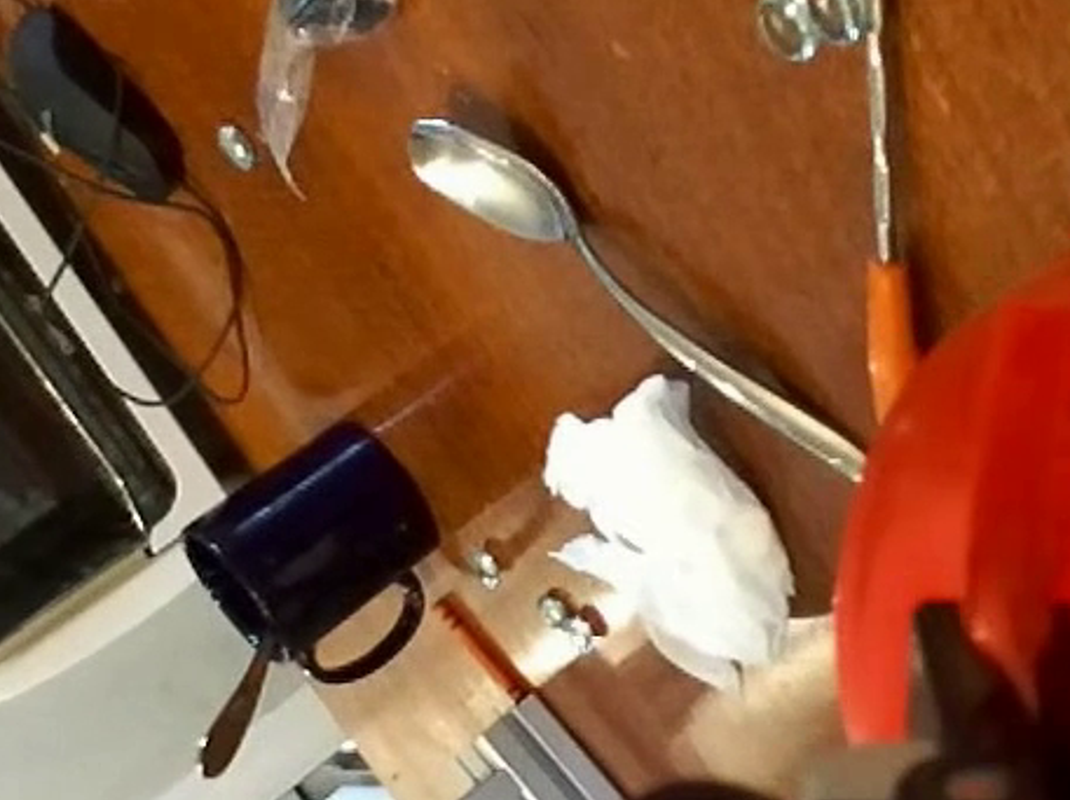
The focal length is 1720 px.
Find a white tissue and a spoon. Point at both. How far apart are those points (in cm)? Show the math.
White tissue: at (687, 550), depth ≈ 61.6 cm
Spoon: at (499, 188), depth ≈ 57.3 cm
Offset across the image ≈ 13.7 cm
Depth offset = 61.6 − 57.3 = 4.3 cm
Straight-line distance = √(offset across the image² + depth offset²) = √(13.7² + 4.3²) = 14.4 cm
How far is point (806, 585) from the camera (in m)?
0.608
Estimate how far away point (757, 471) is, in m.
0.587
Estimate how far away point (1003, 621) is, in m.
0.157
